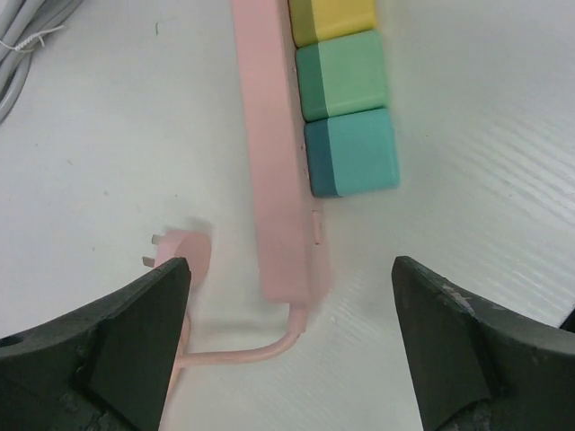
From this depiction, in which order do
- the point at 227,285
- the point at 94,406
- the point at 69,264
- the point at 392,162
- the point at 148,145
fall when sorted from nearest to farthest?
the point at 94,406 → the point at 392,162 → the point at 227,285 → the point at 148,145 → the point at 69,264

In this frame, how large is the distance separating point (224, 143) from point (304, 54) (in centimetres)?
8.0

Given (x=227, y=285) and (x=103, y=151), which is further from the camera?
(x=103, y=151)

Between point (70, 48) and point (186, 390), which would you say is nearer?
point (186, 390)

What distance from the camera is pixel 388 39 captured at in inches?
8.59

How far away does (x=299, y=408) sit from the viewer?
0.772 ft

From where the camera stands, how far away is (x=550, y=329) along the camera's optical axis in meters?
0.081

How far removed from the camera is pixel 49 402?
0.065 meters

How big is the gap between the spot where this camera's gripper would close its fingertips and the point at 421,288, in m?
0.052

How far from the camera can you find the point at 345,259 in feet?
0.742

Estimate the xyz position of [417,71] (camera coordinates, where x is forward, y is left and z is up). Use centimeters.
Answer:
(21.3, -7.2, 8.0)

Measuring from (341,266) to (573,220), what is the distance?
0.119 m

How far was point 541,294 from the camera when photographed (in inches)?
7.52

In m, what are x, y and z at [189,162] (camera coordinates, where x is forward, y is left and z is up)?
(0.264, 0.066, 0.035)

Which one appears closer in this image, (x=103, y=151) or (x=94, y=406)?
(x=94, y=406)

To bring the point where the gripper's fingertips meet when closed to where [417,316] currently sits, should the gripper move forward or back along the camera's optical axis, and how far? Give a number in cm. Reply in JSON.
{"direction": "back", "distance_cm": 3.1}

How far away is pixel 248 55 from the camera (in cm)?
20.1

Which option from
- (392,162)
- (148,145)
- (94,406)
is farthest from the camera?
(148,145)

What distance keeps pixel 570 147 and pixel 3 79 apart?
15.12 inches

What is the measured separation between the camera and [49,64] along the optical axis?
0.310 m

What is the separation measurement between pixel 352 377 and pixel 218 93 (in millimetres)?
196

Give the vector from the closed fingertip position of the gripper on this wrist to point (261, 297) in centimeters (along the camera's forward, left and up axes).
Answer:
(9.5, 1.7, -3.3)

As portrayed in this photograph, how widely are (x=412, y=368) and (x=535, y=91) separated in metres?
0.157

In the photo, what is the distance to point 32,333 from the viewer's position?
81 mm

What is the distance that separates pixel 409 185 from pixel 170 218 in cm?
15.9

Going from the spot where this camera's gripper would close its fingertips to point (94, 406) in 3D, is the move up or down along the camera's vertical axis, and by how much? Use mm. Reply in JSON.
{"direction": "down", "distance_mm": 20}

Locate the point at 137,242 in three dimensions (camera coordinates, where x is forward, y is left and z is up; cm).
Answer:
(27.9, 10.7, -2.0)
